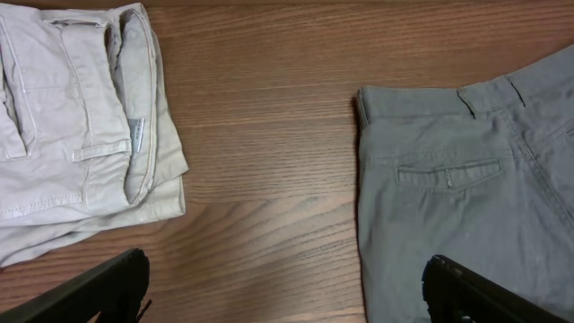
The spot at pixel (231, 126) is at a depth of 33.8 cm.
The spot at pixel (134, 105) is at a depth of 30.7 cm.
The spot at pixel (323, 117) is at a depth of 35.1 cm.
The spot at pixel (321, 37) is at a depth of 37.8 cm.
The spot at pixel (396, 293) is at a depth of 30.7 cm.
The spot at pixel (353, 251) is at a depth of 31.6 cm.
